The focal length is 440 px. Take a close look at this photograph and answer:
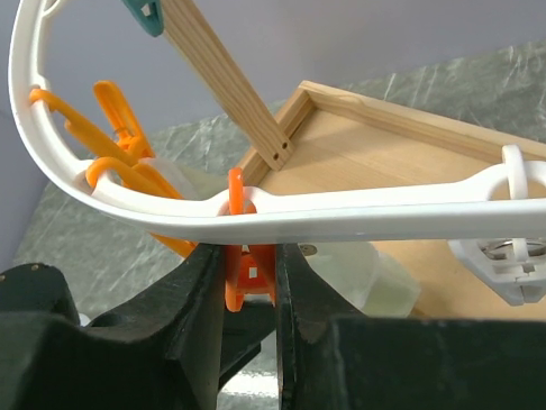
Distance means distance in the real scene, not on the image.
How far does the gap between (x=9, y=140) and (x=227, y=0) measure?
626 mm

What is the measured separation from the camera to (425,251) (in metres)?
0.515

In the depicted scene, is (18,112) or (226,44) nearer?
(18,112)

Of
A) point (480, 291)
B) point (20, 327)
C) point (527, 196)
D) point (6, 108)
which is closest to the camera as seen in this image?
point (20, 327)

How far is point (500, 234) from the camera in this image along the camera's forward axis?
0.101 metres

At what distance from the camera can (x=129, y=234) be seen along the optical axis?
773mm

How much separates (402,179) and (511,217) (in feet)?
1.627

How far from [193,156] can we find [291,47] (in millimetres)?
263

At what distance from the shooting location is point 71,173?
14.5cm

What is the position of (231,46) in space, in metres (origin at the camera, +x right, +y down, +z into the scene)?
(-0.065, -0.249, 0.682)

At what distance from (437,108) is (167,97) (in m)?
0.472

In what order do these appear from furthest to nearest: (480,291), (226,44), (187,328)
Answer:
1. (226,44)
2. (480,291)
3. (187,328)

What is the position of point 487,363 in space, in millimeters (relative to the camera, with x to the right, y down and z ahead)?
(15, 11, 32)

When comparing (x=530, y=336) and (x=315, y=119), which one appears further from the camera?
(x=315, y=119)

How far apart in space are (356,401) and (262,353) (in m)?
0.548

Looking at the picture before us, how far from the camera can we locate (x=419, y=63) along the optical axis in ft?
2.161

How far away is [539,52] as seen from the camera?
1.901 feet

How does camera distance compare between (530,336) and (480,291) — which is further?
(480,291)

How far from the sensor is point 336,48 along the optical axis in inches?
25.91

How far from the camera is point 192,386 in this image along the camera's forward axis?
2.88 inches

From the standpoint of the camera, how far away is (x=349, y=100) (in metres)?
0.623

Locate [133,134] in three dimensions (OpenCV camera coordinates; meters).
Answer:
(-0.068, -0.035, 0.213)
